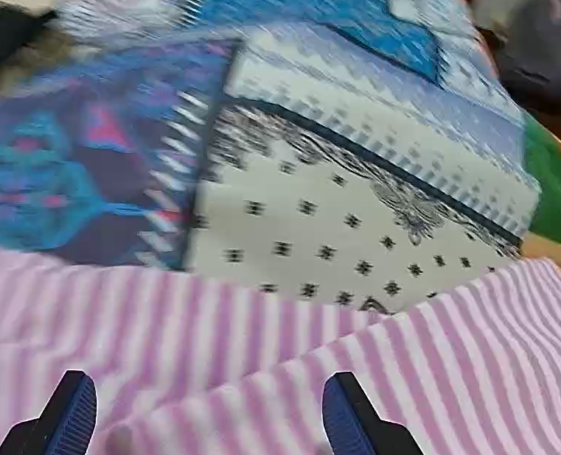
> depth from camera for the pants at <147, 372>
About 14.6cm.
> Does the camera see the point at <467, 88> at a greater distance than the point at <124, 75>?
Yep.
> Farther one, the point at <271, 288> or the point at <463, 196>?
The farther one is the point at <463, 196>.
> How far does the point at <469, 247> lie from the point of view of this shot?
Depth: 23.3cm.
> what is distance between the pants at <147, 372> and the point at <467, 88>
Just about 30.4cm.
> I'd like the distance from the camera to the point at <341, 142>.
Close to 23.6cm.
